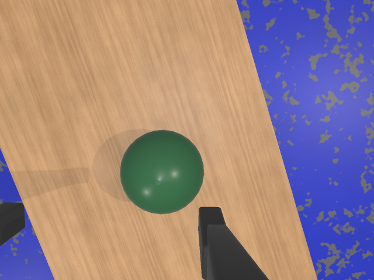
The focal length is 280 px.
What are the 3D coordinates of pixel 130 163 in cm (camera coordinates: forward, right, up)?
(20.1, -4.1, -1.7)

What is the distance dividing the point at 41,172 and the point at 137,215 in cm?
9.7

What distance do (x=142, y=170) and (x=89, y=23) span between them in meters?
0.143

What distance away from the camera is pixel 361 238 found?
26.9 cm

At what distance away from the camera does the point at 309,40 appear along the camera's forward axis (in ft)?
0.810

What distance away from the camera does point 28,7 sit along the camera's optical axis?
242 mm

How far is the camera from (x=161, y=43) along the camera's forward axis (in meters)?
0.245

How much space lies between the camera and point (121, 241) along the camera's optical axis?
0.267 m

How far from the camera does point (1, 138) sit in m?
0.256

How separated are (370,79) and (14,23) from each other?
0.318 meters

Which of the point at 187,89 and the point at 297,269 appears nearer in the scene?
the point at 187,89

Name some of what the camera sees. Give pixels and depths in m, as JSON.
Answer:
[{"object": "ball", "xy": [161, 172], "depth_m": 0.192}]

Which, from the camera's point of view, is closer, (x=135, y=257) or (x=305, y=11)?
(x=305, y=11)

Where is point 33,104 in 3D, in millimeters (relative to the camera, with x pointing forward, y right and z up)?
(252, -139, 32)

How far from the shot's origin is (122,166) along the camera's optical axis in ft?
0.684

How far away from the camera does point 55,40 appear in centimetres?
24.5

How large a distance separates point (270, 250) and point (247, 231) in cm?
2.9
